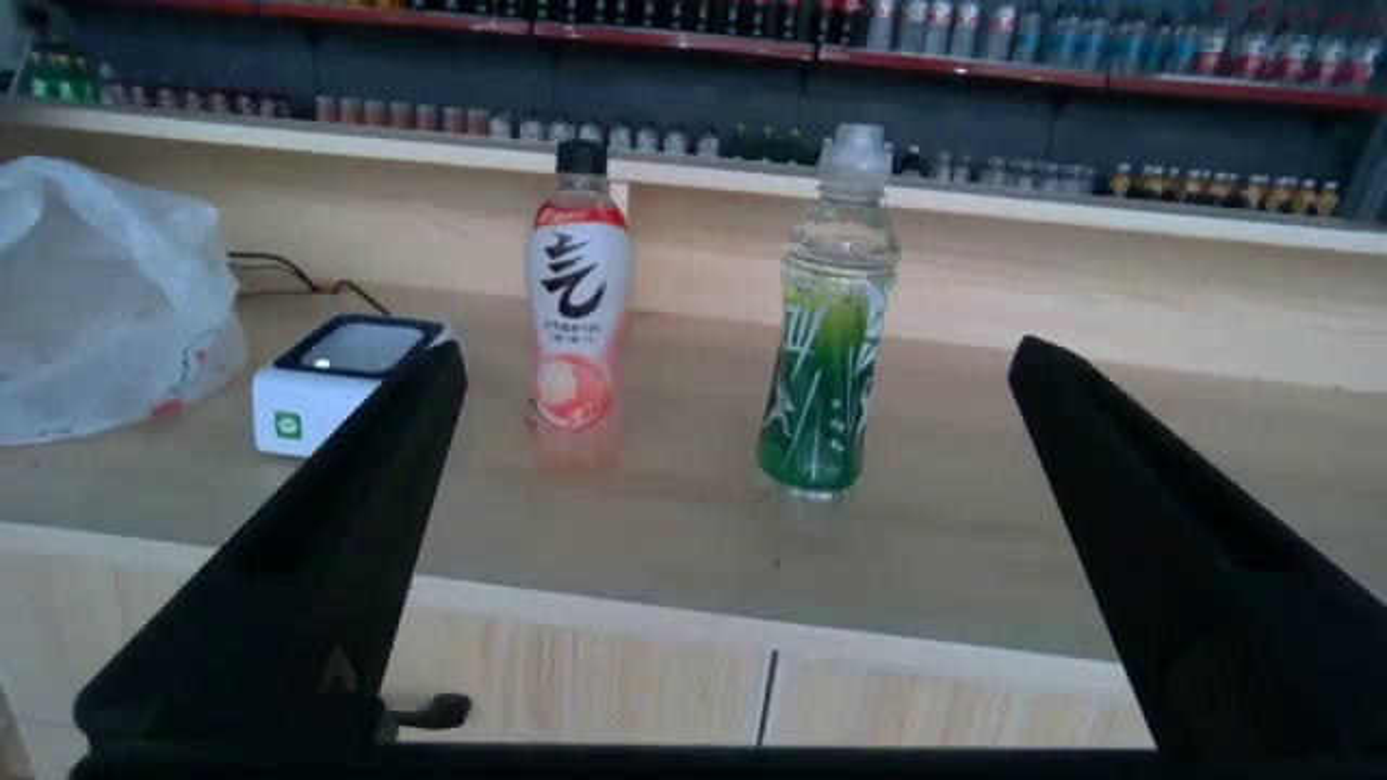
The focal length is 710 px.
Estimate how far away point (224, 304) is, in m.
0.56
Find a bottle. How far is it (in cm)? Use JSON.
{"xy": [846, 250], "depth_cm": 39.9}
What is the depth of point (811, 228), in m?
0.41
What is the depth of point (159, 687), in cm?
6.1
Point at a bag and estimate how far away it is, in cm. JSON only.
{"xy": [122, 336], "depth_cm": 48.4}
